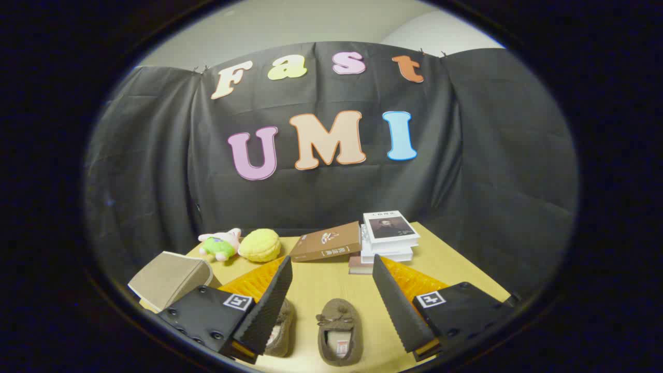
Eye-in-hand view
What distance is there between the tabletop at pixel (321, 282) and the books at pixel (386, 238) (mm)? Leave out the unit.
262
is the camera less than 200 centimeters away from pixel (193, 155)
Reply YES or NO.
YES.
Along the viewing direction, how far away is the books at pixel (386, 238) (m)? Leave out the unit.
0.509
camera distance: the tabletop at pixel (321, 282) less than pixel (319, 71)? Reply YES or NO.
YES.
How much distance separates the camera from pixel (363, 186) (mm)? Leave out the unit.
864
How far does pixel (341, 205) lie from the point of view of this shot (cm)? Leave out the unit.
89.8
